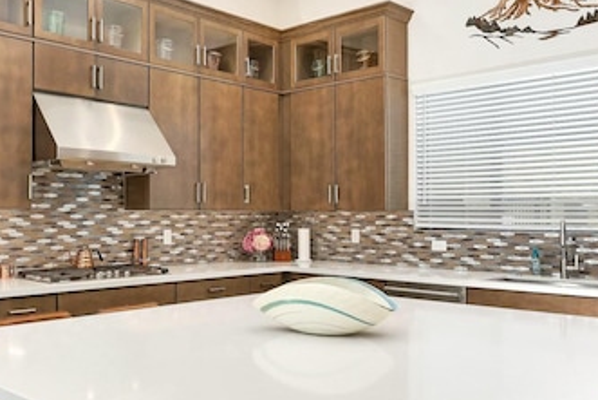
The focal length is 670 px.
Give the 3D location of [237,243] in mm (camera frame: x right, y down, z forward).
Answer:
(-515, 360, 5491)

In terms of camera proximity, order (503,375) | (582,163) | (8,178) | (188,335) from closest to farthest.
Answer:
(503,375) < (188,335) < (8,178) < (582,163)

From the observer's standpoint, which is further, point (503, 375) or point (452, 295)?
point (452, 295)

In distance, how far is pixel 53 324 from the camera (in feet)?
7.16

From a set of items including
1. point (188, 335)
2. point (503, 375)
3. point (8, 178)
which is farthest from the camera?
point (8, 178)

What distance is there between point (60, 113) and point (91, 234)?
0.92 m

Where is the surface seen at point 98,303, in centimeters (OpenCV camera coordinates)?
(-113, 58, 365)

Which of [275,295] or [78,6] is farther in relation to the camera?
[78,6]

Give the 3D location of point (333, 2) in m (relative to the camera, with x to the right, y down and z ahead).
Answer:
(0.27, -1.60, 5.55)

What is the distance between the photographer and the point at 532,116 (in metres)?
4.56

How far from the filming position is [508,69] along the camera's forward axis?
463cm

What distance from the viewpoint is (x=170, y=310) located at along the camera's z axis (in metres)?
2.52

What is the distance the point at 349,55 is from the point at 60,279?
2733mm

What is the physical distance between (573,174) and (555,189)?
14 centimetres

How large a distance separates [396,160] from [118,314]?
296cm

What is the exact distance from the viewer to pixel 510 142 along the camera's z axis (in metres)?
4.67

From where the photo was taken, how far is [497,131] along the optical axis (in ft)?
15.5

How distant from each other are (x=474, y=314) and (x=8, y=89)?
2.79 m

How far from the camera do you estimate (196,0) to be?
5.23 metres

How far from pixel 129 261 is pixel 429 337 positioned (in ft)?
9.86

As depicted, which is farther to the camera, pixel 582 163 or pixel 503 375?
pixel 582 163

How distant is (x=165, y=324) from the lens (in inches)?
86.6

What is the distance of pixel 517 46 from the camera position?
4595mm
